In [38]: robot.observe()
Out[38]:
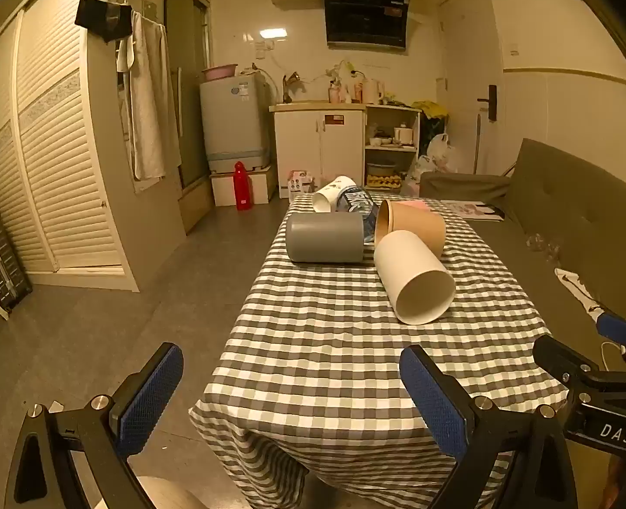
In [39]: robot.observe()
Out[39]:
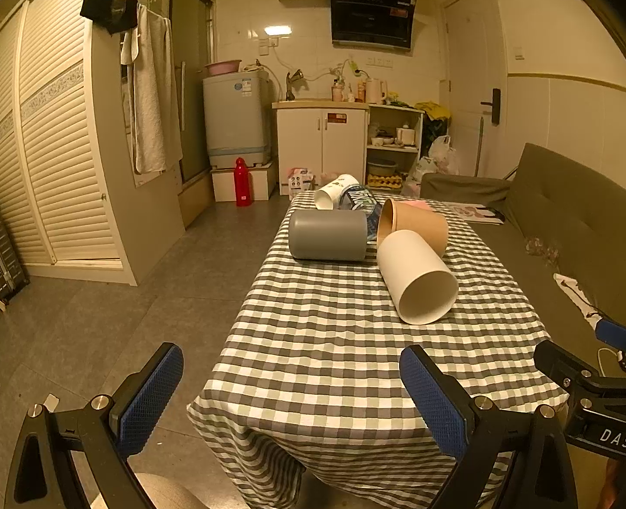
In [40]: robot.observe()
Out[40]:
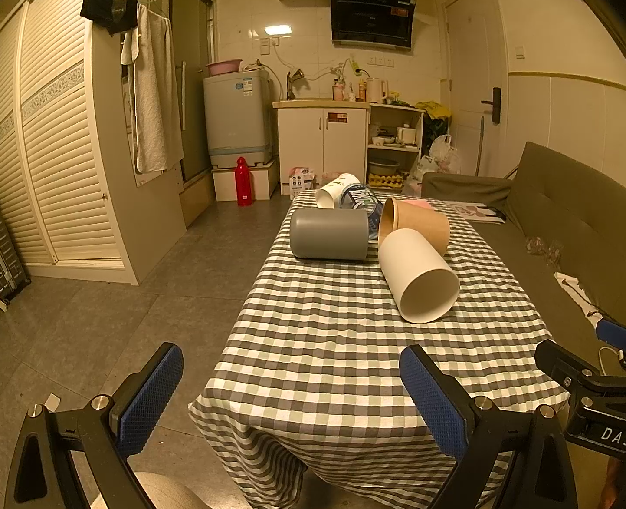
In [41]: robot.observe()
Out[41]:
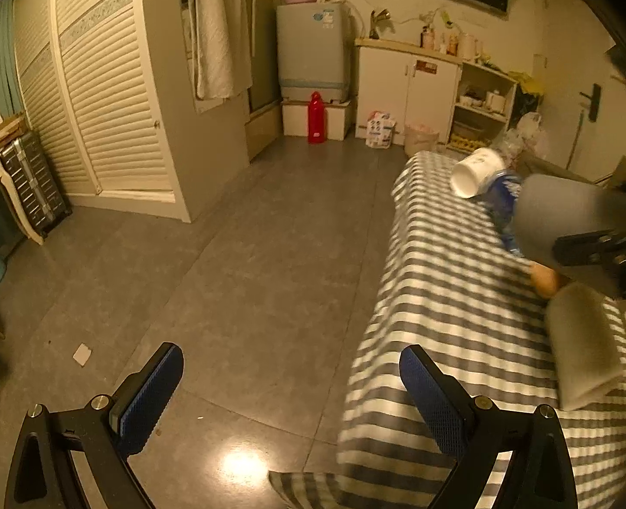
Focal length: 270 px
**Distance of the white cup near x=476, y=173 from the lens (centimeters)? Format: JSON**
{"value_cm": 31.1}

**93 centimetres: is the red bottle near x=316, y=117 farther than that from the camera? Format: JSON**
{"value": true}

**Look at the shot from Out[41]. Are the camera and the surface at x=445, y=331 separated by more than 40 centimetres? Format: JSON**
{"value": false}

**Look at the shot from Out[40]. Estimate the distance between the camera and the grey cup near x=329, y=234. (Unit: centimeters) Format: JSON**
{"value_cm": 34.8}

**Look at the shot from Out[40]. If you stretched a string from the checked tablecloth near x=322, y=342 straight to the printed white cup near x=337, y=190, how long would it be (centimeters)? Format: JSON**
{"value_cm": 33.3}

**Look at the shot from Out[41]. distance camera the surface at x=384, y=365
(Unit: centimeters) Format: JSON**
{"value_cm": 17.7}

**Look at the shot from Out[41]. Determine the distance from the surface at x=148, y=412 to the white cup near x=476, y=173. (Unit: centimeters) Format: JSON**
{"value_cm": 41.2}

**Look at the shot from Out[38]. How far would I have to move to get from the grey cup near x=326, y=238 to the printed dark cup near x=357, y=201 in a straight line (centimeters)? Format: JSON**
{"value_cm": 11.2}

